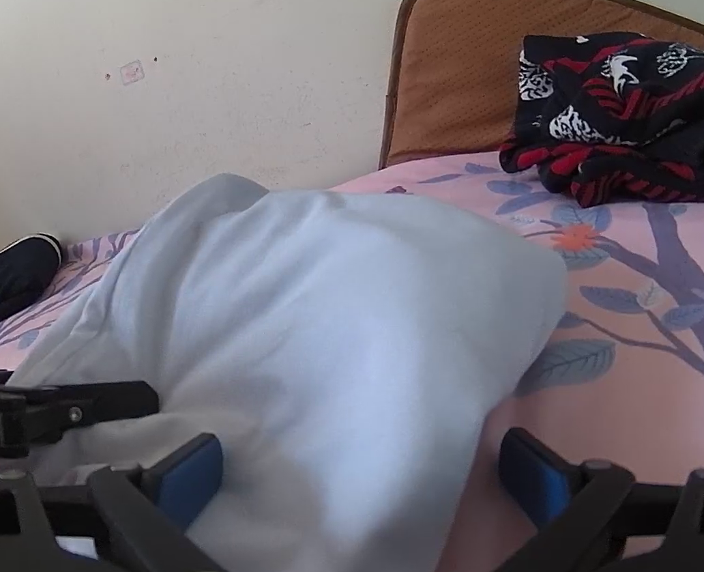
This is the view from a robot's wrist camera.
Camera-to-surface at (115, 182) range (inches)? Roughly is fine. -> 22 inches
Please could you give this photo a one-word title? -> Bed
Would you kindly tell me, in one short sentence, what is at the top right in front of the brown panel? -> It is a folded black fabric item with red and white patterns.
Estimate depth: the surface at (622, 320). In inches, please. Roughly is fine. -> 7 inches
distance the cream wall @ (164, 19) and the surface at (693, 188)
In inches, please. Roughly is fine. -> 20 inches
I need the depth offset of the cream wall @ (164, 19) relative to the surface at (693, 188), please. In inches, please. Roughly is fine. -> 10 inches
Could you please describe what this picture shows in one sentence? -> A gripper with blue pads is positioned around a pale, light-coloured cloth item on a bed with a pink, leaf-patterned sheet, with a patterned dark fabric and a brown headboard behind it.
